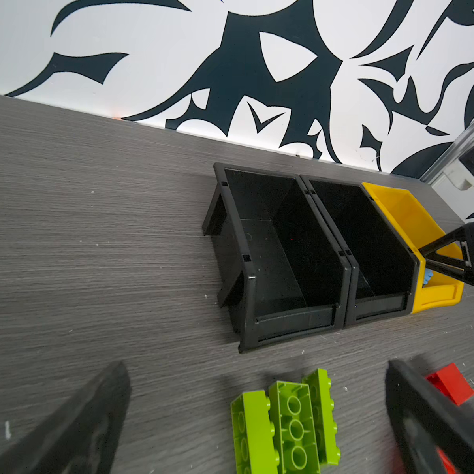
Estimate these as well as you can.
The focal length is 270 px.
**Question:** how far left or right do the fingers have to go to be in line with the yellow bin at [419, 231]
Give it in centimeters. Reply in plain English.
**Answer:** The left/right displacement of the yellow bin at [419, 231] relative to the tool tip is 27.4 cm right.

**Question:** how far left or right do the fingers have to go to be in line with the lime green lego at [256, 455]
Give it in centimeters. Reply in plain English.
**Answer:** The left/right displacement of the lime green lego at [256, 455] relative to the tool tip is 0.3 cm right.

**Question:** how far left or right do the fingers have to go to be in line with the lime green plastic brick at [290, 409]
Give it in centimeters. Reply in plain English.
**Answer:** The left/right displacement of the lime green plastic brick at [290, 409] relative to the tool tip is 3.3 cm right.

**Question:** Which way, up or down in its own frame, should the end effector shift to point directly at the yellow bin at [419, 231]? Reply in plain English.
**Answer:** In the gripper's own frame, the vertical direction toward the yellow bin at [419, 231] is down.

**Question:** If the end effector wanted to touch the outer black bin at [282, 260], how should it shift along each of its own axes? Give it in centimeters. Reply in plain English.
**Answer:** Measured from the fingertips in the gripper's frame, the outer black bin at [282, 260] lies 4.2 cm right, 10.8 cm down and 23.5 cm forward.

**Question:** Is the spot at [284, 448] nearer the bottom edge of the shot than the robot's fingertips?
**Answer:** Yes.

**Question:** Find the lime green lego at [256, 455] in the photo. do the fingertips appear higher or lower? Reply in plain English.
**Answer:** In the photo, the fingertips appear higher than the lime green lego at [256, 455].

